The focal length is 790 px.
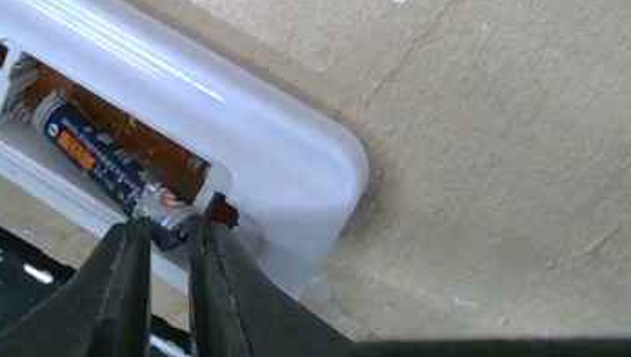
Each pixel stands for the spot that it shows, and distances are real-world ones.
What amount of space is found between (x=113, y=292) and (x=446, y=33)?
84 millimetres

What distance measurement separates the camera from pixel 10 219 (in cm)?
19.5

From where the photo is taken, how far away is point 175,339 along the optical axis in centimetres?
19.5

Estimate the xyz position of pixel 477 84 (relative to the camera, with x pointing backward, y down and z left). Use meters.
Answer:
(-0.156, -0.018, -0.030)

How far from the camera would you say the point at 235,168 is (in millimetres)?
152

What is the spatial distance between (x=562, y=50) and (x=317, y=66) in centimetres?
4.5

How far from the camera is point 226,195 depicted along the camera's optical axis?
0.155 m

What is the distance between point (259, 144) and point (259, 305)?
0.055m

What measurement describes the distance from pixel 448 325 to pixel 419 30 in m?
0.064

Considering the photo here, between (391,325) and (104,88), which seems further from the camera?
(391,325)

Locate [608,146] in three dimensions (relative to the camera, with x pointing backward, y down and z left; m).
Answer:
(-0.156, -0.006, -0.053)

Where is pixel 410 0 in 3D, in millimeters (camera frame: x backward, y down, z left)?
(-153, -34, -18)

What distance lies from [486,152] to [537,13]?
0.028 m

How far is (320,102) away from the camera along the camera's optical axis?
0.164 metres

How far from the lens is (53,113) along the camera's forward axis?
15.9 centimetres

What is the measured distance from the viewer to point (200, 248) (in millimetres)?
130

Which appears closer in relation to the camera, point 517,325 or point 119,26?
point 119,26

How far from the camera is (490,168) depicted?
6.39 inches

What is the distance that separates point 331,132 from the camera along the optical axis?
0.155 metres

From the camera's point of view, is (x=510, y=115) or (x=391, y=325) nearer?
(x=510, y=115)

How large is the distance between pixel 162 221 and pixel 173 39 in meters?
0.036
